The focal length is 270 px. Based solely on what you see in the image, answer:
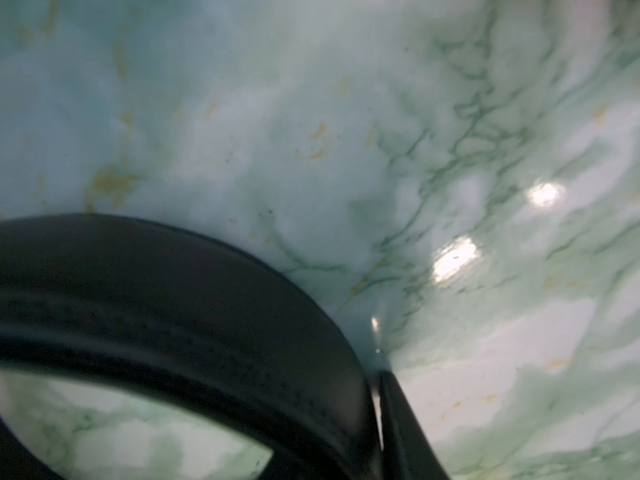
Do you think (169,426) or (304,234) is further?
(169,426)

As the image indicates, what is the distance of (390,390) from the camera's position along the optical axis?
83 mm

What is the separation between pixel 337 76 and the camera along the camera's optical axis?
0.060 metres

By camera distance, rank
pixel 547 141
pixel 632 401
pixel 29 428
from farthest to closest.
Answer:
pixel 29 428 > pixel 632 401 > pixel 547 141

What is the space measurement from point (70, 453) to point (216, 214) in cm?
13.1

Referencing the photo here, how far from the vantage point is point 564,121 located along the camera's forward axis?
0.190 feet

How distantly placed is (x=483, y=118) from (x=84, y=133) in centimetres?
9.7

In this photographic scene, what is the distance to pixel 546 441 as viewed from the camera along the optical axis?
101 millimetres

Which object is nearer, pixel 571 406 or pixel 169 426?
pixel 571 406

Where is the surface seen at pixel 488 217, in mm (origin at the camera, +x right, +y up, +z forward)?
(45, 6, 69)

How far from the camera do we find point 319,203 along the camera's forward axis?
0.072m

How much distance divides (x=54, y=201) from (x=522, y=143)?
0.402 feet

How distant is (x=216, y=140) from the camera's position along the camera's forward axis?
0.226 ft

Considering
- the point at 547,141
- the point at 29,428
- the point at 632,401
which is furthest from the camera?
the point at 29,428

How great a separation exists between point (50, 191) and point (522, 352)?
147mm

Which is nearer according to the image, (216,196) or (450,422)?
(216,196)

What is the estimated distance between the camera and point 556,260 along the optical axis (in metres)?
0.071

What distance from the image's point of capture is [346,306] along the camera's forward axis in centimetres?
8.4

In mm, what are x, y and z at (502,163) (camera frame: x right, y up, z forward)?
(45, 18, 63)

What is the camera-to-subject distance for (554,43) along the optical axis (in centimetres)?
5.3

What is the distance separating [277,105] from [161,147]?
31mm

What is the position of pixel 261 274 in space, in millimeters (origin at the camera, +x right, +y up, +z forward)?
(-16, -9, 77)
